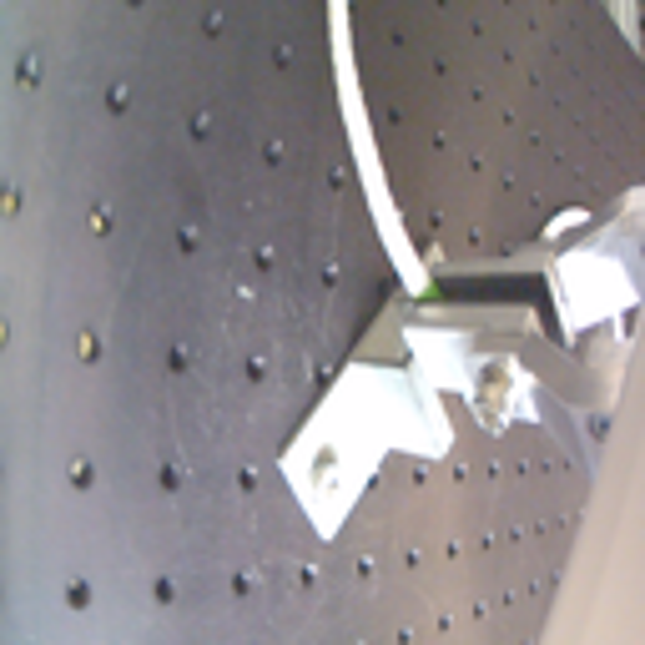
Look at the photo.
Give the depth of the spot at (83, 299) relative to the camera.
[a] 0.457 m
[b] 0.871 m
[c] 0.240 m
[d] 0.126 m
Answer:
d
how far away is the spot at (330, 531) from the spot at (83, 299)
[a] 0.094 m
[b] 0.189 m
[c] 0.379 m
[d] 0.759 m
Answer:
a
Tell me the distance between the spot at (42, 224) and the spot at (481, 47).
[a] 0.345 m
[b] 0.190 m
Answer:
b
The spot at (481, 47) vs the spot at (188, 264), which is nearer the lens?
[a] the spot at (188, 264)
[b] the spot at (481, 47)
Answer:
a
How much farther than the spot at (42, 224) is the spot at (602, 108) from the camera?
[a] 0.181 m
[b] 0.091 m
Answer:
a
